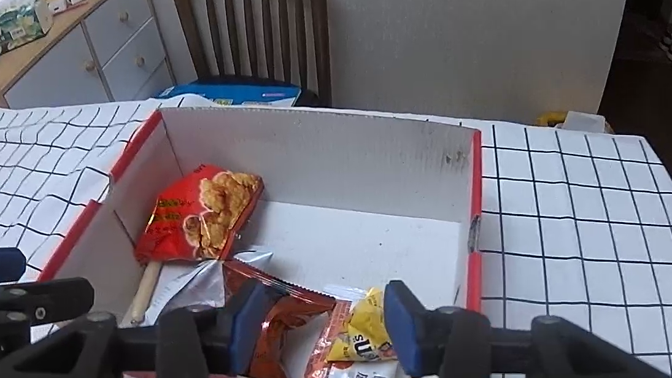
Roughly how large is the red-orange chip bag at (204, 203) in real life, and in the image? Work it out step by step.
Real size: about 8.9 cm
Edge pixels: (180, 260), (220, 168)
Size in the image = sqrt((220 - 180)^2 + (260 - 168)^2) = 100 px
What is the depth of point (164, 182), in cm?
41.6
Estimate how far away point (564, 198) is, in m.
0.42
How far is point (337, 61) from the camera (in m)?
1.23
